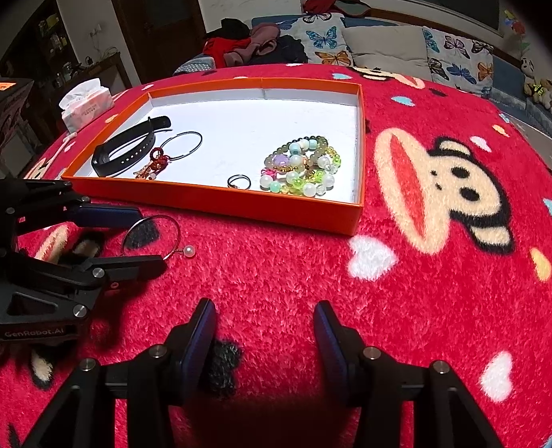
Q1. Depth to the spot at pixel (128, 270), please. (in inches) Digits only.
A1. 4.9

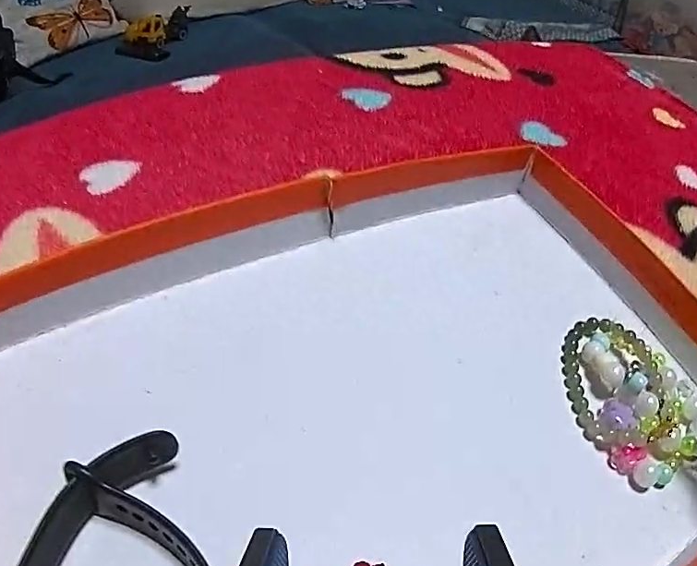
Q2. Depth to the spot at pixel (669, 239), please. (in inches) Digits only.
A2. 11.3

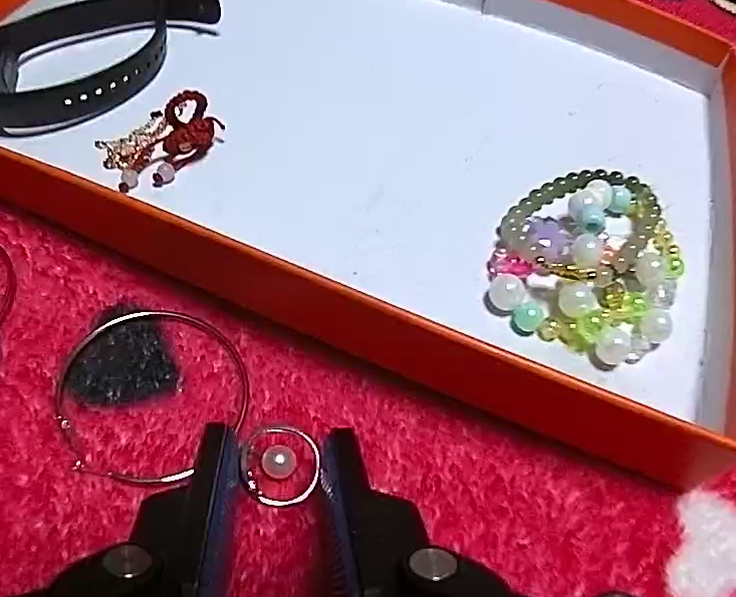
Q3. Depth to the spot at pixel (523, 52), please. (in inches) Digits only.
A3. 9.6

